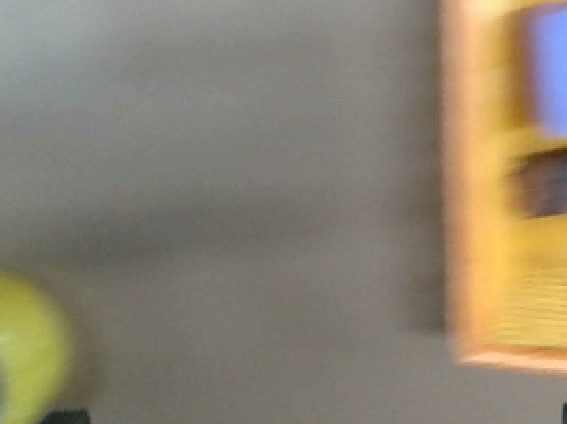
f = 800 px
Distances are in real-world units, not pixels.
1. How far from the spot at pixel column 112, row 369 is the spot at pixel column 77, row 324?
approximately 3.6 cm
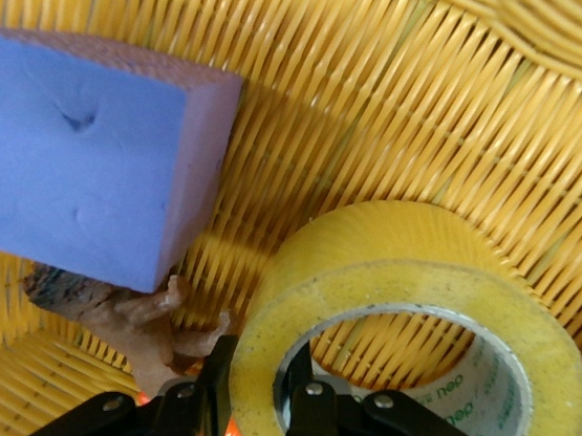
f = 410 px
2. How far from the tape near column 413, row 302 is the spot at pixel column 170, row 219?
approximately 7.0 cm
